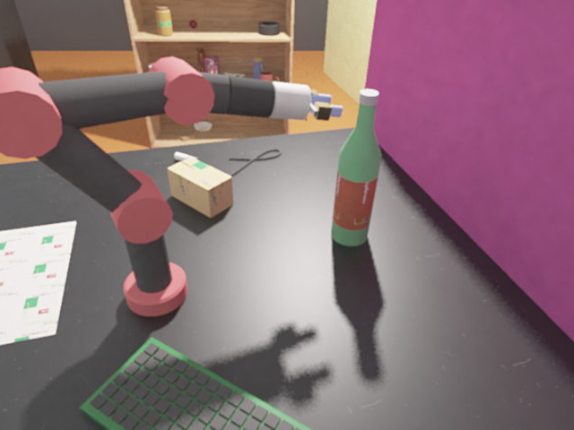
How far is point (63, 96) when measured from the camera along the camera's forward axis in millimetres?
486

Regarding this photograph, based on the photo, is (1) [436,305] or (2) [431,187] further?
(2) [431,187]

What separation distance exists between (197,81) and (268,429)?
474 millimetres

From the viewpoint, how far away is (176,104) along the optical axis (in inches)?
23.57

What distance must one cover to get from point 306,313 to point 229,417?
0.215m

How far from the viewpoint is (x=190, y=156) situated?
1091mm

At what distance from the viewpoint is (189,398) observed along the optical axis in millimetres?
562

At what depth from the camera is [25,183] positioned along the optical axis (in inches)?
39.46

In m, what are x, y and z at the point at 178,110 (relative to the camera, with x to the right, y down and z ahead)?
(-0.156, -0.149, 0.605)

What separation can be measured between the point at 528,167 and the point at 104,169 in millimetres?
659

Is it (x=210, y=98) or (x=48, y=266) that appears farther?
(x=48, y=266)

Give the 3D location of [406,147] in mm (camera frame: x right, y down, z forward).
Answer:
(302, -171, 1067)

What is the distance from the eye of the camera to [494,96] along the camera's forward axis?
2.484 ft

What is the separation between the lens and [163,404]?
0.554 meters

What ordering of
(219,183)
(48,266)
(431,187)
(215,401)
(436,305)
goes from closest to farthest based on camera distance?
(215,401) → (436,305) → (48,266) → (219,183) → (431,187)

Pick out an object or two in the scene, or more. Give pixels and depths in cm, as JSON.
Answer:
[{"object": "box", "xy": [201, 186], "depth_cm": 87.7}, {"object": "bottle", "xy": [357, 176], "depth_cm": 75.1}]

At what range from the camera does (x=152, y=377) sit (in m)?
0.585

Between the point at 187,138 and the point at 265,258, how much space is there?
1847mm
